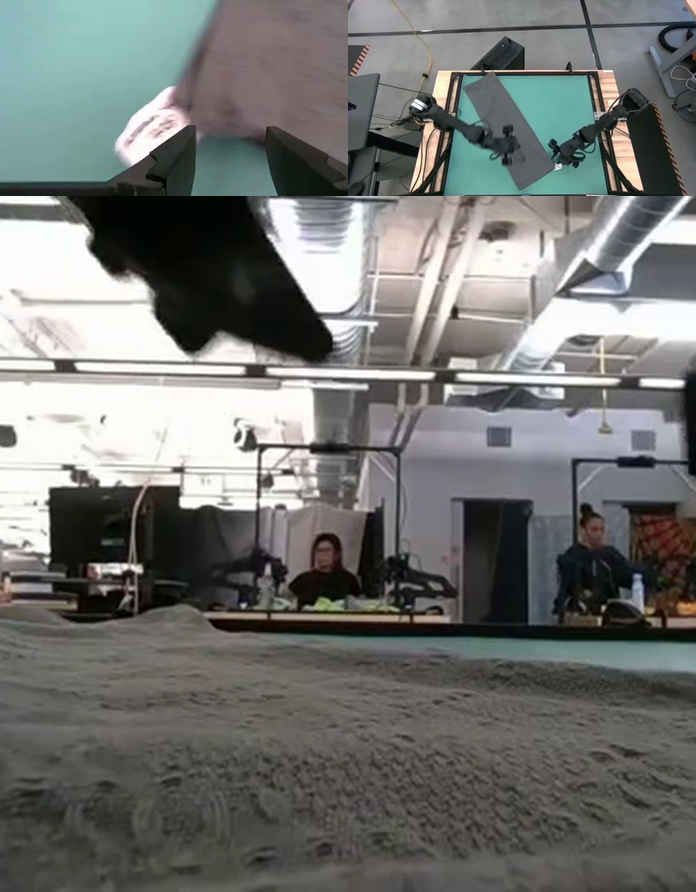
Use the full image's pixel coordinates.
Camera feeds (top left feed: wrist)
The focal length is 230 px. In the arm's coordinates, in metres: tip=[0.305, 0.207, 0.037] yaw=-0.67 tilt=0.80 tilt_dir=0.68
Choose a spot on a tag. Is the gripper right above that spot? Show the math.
Tag: at (149, 133)
Where the gripper would land: (206, 153)
Offset right in the picture ≈ -0.038 m
Offset up in the picture ≈ 0.009 m
Picture right, in the arm's axes = (cos(yaw), sin(yaw)) = (cos(-0.67), sin(-0.67)) = (0.784, -0.621)
Picture up, in the arm's axes = (-sin(yaw), cos(yaw)) = (0.621, 0.784)
Move = offset right · picture right + offset up · picture up = -0.038 · (0.784, -0.621) + 0.009 · (0.621, 0.784) = (-0.024, 0.031) m
New position = tip + move = (0.305, 0.207) + (-0.024, 0.031) = (0.281, 0.238) m
Distance to move = √((-0.024)² + 0.031²) = 0.039 m
Lined up (within 0.02 m)? 0.039 ≥ 0.02, so no
